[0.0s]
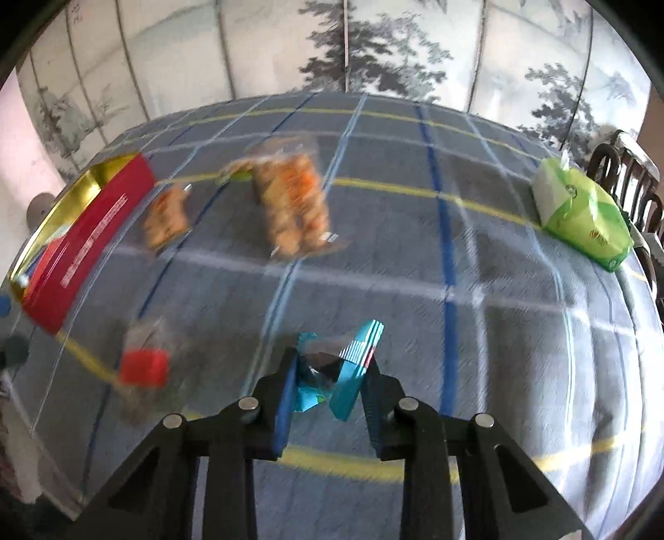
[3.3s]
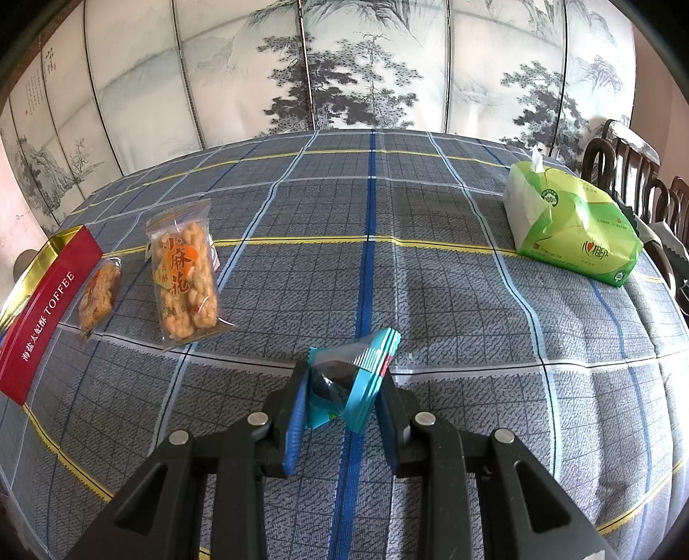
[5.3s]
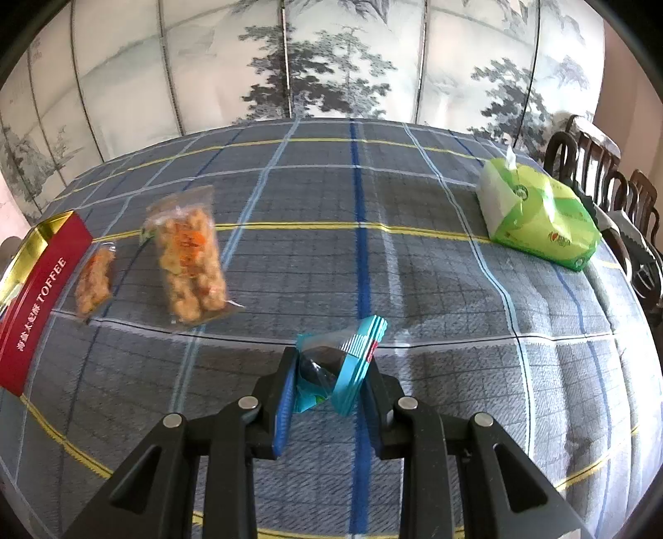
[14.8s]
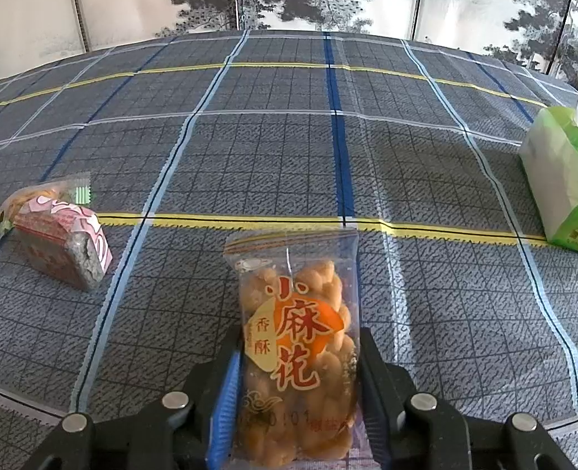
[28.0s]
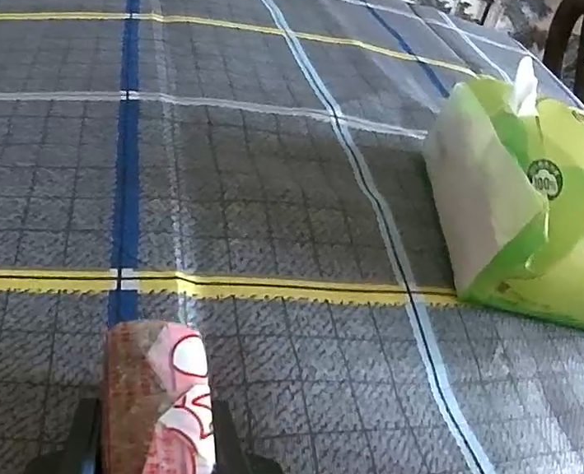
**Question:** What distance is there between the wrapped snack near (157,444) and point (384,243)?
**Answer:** 13.1 centimeters

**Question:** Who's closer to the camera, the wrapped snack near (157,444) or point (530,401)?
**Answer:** The wrapped snack near (157,444)

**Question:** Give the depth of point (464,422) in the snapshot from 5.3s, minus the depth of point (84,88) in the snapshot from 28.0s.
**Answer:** -15.6 centimeters

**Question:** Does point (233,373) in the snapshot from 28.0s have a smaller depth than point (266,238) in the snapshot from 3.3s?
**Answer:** Yes

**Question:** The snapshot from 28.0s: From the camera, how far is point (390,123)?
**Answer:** 26.9 centimeters

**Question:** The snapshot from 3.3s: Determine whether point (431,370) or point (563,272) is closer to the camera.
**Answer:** Point (431,370)

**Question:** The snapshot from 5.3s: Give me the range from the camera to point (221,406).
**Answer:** 12.0 centimeters

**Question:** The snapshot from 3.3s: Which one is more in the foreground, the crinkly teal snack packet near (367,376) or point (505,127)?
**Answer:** The crinkly teal snack packet near (367,376)

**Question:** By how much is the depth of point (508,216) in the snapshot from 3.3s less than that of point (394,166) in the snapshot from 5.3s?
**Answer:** 7.2 centimeters

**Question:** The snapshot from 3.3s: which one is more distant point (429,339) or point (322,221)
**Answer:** Point (322,221)

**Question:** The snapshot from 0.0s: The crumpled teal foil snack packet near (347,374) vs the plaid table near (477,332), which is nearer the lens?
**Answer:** The crumpled teal foil snack packet

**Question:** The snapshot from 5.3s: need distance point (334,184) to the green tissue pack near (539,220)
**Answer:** 20.6 centimeters

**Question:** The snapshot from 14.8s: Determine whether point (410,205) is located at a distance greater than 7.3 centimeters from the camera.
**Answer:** Yes

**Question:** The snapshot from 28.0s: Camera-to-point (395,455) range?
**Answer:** 13.6 centimeters

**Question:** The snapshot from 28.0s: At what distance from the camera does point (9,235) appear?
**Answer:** 15.0 centimeters

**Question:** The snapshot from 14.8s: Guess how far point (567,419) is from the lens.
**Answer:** 9.1 centimeters

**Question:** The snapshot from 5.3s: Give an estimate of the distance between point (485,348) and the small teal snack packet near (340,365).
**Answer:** 9.9 centimeters

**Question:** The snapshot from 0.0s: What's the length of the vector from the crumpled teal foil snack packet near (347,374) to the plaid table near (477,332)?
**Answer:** 9.4 centimeters

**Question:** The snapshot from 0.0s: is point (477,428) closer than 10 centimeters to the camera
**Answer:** Yes

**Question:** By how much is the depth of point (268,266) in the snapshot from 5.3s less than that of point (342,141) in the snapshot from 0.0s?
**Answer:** 9.0 centimeters

